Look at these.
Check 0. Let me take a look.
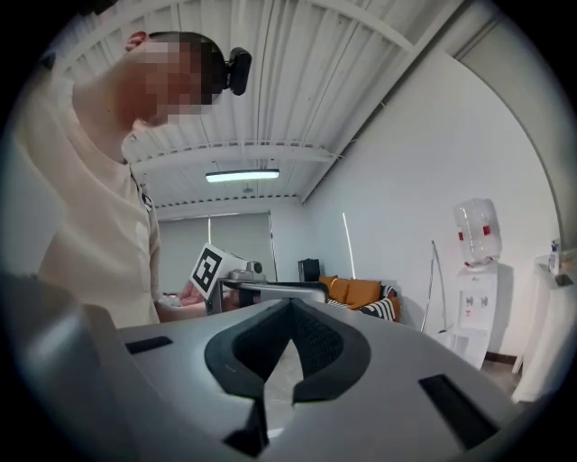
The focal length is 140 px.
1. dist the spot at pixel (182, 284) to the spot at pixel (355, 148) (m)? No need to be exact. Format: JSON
{"answer_m": 4.8}
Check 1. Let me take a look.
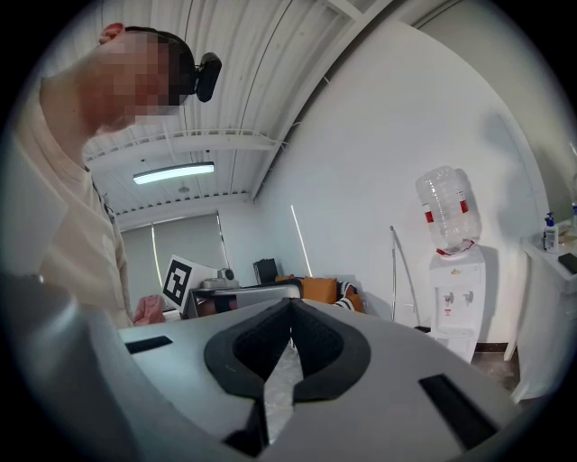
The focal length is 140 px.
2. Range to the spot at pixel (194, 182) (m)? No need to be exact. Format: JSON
{"answer_m": 2.3}
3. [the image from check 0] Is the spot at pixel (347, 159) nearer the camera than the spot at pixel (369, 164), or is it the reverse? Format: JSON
{"answer": "spot at pixel (369, 164)"}
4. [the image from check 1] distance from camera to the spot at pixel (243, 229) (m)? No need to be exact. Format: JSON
{"answer_m": 3.3}
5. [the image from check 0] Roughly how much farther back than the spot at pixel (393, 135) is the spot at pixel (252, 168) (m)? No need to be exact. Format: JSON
{"answer_m": 1.3}
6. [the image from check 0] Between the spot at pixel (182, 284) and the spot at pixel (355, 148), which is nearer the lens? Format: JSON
{"answer": "spot at pixel (355, 148)"}
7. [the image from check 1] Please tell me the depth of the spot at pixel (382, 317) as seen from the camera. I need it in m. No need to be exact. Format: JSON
{"answer_m": 1.0}
